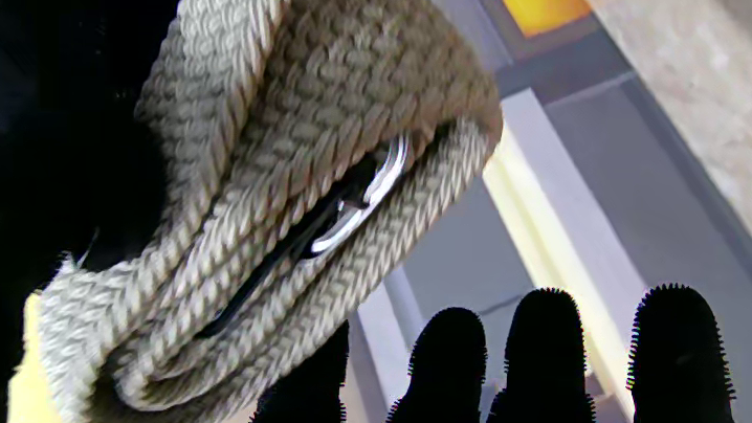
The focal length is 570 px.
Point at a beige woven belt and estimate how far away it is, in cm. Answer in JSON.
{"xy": [315, 71], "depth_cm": 9.6}
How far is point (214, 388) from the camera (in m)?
0.137
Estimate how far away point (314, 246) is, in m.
0.122
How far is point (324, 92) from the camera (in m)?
0.096
